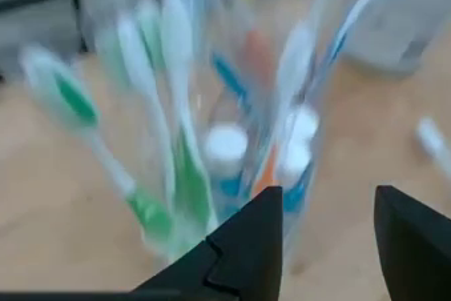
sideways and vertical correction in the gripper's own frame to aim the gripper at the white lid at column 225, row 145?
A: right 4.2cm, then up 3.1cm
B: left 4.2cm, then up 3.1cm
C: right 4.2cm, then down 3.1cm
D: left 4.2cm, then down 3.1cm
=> D
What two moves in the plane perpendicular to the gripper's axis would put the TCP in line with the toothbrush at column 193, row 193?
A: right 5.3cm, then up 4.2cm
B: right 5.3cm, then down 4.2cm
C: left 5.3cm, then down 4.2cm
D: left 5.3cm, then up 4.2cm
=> C
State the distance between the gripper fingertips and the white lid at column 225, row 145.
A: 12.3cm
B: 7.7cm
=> A
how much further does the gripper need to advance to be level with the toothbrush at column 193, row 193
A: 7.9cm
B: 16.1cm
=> A
